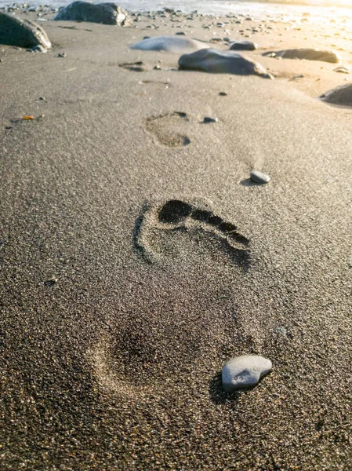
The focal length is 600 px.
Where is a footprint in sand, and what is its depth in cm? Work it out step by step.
Location: (154, 334)
Endpoints: (133, 400), (207, 202)
Size in the image = sqrt((207 - 133)^2 + (400 - 202)^2) = 211 px
True size: about 18.1 cm
Distance from the camera = focal length * true size / size in the image = 600 * 18.1 / 211 = 51.5 cm
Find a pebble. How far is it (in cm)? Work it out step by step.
Location: (244, 372)
Endpoints: (222, 381), (270, 361)
Size in the image = sqrt((270 - 222)^2 + (381 - 361)^2) = 52 px
True size: about 4.2 cm
Distance from the camera = focal length * true size / size in the image = 600 * 4.2 / 52 = 48.5 cm
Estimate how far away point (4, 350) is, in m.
0.489
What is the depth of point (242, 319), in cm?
52.4
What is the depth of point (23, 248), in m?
0.576
